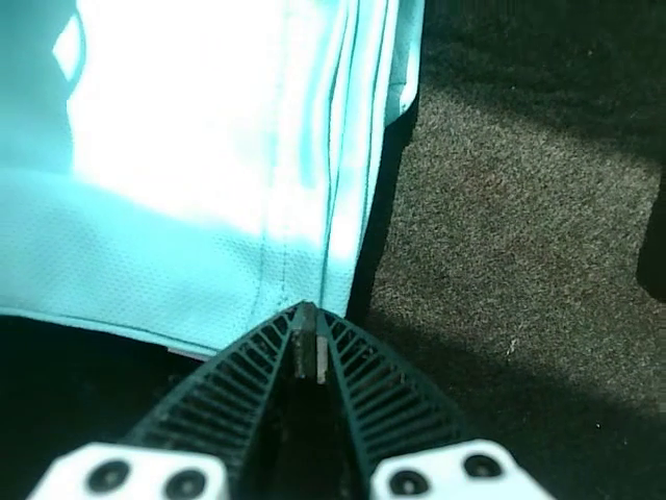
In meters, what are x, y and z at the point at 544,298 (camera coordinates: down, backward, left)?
(0.018, -0.156, -0.071)

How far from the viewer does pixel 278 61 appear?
142mm

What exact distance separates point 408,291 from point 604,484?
9.7 centimetres

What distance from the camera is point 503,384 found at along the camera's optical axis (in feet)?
0.53

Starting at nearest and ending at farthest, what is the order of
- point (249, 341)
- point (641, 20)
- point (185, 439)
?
point (185, 439)
point (249, 341)
point (641, 20)

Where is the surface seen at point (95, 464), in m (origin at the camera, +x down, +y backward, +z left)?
(0.035, -0.074, 0.037)

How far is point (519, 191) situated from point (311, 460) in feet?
0.38

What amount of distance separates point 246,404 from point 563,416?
12.0cm

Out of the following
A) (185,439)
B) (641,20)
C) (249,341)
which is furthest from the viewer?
(641,20)

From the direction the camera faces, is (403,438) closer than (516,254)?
Yes

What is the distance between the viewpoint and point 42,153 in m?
0.15

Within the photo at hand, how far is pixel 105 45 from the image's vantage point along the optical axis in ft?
0.48

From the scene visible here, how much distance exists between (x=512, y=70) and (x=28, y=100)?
151 millimetres

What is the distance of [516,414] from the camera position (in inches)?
6.35

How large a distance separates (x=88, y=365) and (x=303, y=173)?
98 mm

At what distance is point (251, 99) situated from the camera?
5.71 inches

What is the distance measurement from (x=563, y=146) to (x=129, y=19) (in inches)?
5.52

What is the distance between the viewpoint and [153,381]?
158 mm

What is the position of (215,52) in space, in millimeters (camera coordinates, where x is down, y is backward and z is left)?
(-58, -145, 34)

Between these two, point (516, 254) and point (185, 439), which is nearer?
point (185, 439)

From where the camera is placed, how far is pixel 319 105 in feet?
0.46

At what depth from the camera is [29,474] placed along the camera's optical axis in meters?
0.17
